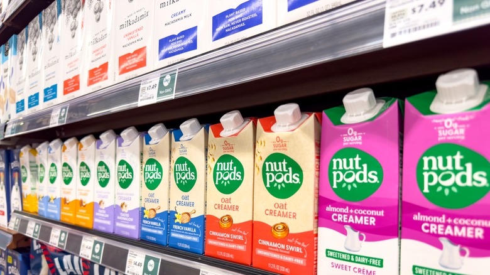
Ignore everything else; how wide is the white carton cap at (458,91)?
Just about 37 mm.
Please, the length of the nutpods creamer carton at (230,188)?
149 mm or so.
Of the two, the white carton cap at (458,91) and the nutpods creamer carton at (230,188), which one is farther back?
The nutpods creamer carton lies farther out.
